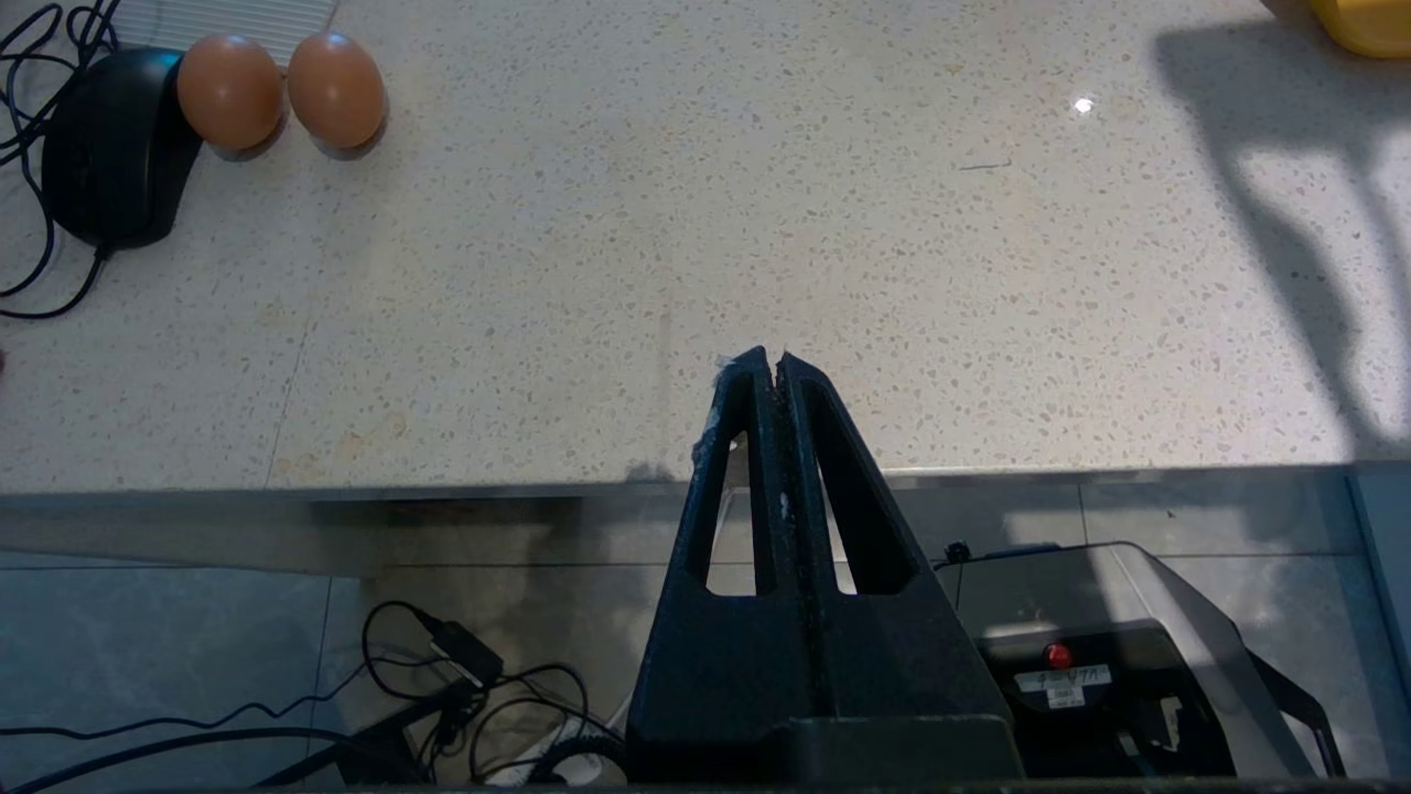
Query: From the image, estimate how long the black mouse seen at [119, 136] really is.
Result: 107 mm
